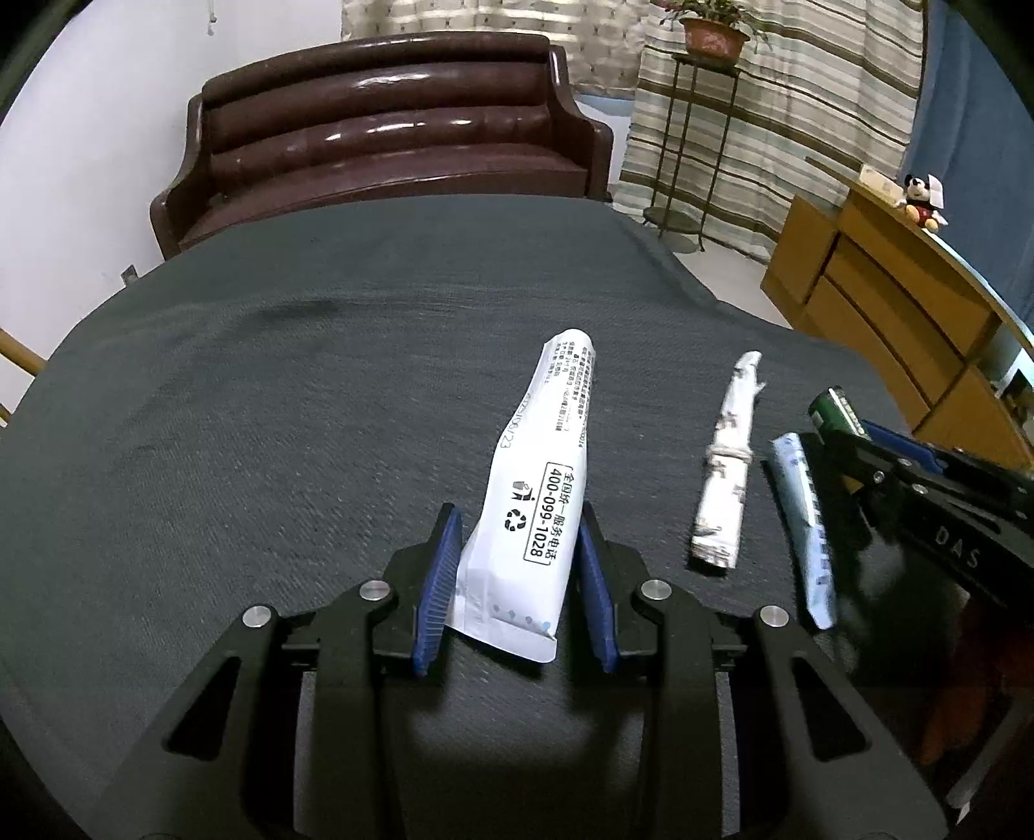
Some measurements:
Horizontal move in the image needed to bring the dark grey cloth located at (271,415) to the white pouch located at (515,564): right.
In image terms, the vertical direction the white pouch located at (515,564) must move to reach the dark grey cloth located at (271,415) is up.
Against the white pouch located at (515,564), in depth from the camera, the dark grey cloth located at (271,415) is farther.
